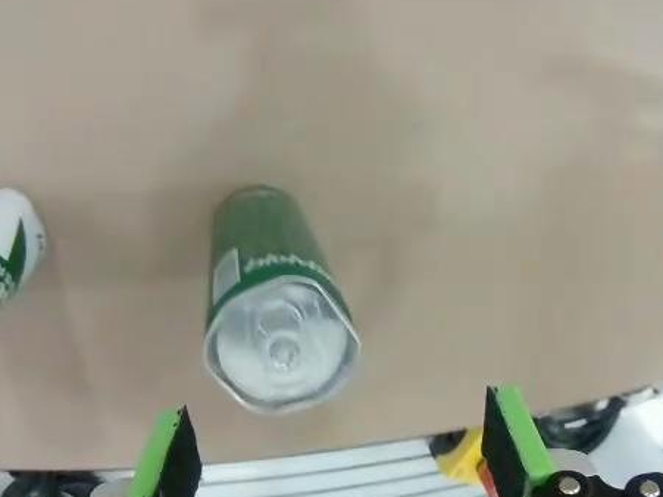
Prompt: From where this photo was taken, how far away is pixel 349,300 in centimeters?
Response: roughly 32.4 centimeters

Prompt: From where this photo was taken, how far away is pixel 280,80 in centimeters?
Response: roughly 27.3 centimeters

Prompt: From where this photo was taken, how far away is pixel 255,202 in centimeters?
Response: roughly 25.8 centimeters

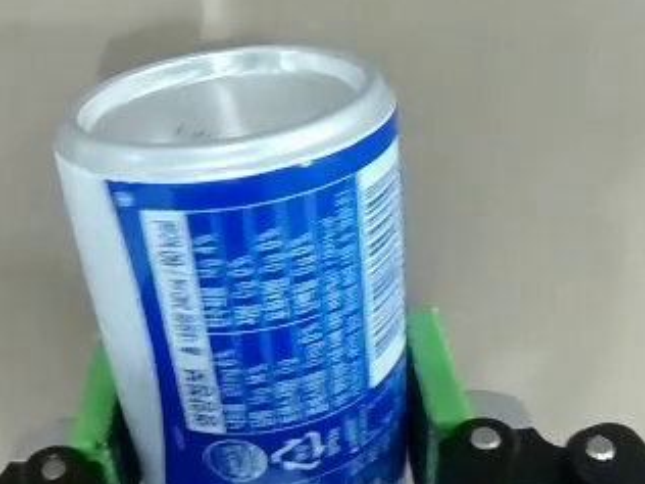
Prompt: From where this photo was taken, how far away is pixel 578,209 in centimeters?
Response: roughly 15.4 centimeters

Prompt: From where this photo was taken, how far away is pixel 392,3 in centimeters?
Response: roughly 13.0 centimeters

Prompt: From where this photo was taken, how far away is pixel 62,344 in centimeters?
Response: roughly 16.0 centimeters

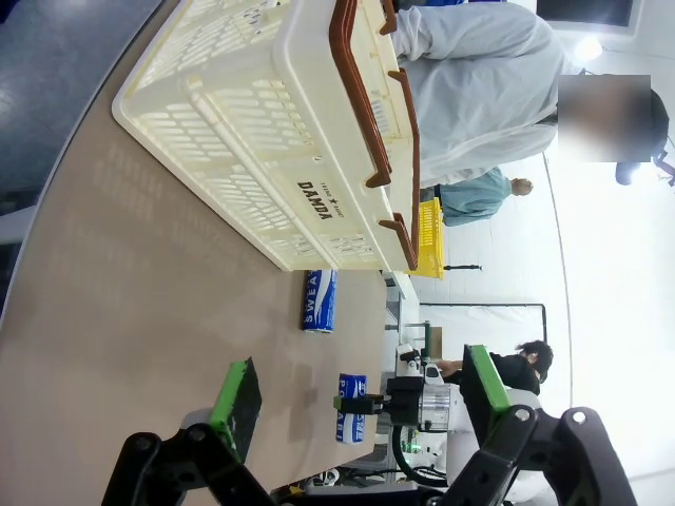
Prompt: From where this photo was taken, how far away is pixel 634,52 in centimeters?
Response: roughly 379.6 centimeters

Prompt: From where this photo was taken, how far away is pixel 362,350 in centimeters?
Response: roughly 102.8 centimeters

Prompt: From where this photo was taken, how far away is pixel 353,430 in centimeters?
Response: roughly 66.1 centimeters

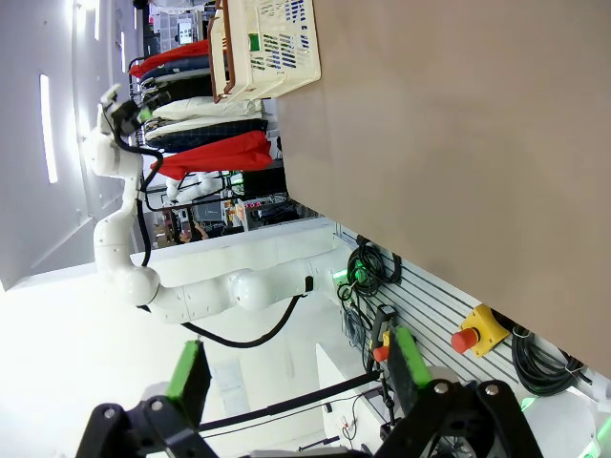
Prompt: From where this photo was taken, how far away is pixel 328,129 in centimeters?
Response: roughly 75.6 centimeters

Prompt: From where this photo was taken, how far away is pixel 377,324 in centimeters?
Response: roughly 92.2 centimeters

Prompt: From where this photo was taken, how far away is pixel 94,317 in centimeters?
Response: roughly 176.0 centimeters

